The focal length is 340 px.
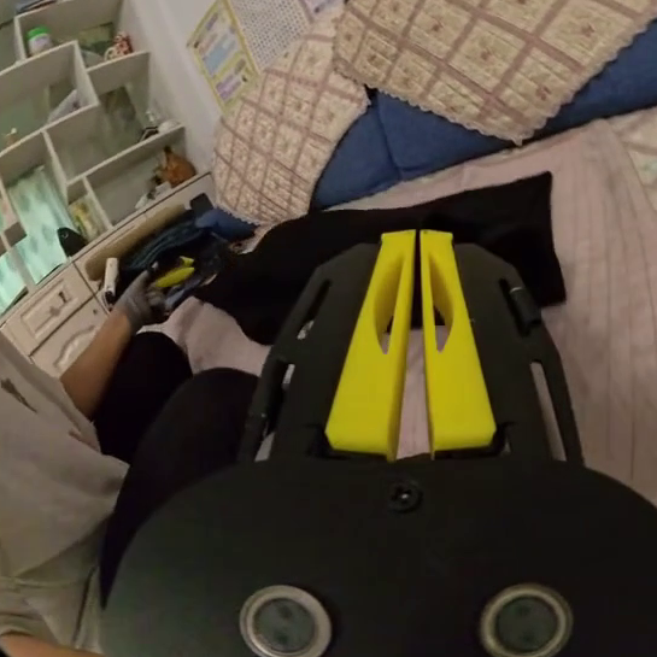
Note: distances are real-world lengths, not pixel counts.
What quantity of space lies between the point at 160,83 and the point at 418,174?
7.603ft

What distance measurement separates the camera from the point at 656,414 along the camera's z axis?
171 mm

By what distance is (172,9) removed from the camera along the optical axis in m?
1.687

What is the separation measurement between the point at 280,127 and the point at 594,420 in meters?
1.385

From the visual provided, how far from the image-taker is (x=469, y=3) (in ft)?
1.699

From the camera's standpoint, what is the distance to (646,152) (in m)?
0.337

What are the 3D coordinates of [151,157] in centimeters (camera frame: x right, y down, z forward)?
(-152.1, -123.0, 239.6)

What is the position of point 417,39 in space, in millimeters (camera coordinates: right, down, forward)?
(197, -777, 670)

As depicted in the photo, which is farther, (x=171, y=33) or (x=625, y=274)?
(x=171, y=33)

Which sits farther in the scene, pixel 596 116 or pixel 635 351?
pixel 596 116

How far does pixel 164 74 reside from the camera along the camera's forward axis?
193.9 centimetres

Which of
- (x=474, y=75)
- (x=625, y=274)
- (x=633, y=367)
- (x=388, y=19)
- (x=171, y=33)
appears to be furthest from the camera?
(x=171, y=33)

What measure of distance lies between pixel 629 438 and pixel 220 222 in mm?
1920

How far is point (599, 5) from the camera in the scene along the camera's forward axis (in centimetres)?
31.0

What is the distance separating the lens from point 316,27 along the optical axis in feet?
3.096

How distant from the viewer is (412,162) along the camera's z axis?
35.93 inches

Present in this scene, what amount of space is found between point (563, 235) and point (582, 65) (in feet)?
1.561

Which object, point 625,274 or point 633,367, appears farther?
point 625,274

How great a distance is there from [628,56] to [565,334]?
0.656m

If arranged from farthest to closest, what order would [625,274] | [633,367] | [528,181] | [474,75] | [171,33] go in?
[171,33] > [474,75] > [528,181] > [625,274] > [633,367]

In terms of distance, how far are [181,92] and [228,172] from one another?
1099mm

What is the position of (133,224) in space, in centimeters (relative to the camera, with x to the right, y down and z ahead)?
(-129.8, -56.5, 201.0)

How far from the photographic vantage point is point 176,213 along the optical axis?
1.366 meters
